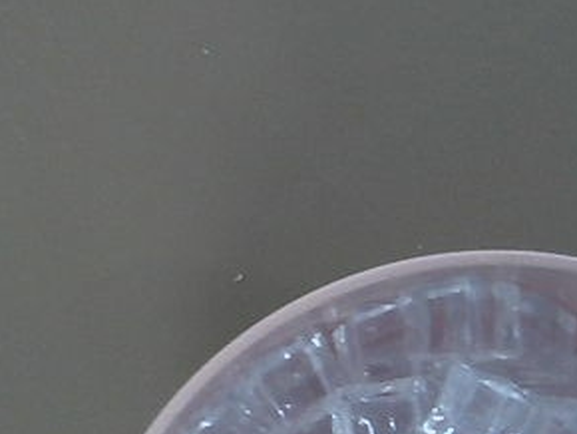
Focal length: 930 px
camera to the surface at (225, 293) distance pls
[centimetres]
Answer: 31
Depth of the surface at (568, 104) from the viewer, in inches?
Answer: 13
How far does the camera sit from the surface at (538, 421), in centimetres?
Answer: 24
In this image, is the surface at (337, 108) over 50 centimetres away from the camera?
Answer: no
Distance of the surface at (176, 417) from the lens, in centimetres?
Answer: 21
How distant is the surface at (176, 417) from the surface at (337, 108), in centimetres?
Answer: 14
